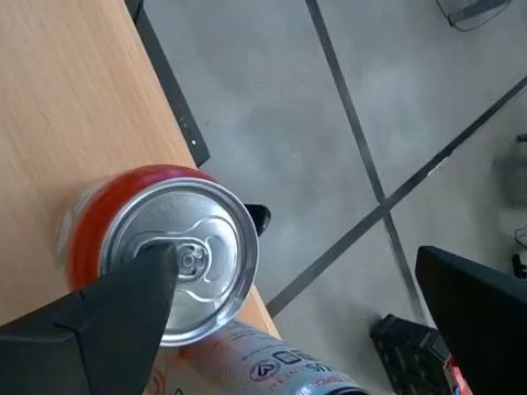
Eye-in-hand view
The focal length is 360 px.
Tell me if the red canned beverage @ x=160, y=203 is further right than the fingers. No.
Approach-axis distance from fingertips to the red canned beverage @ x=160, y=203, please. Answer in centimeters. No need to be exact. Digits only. 1
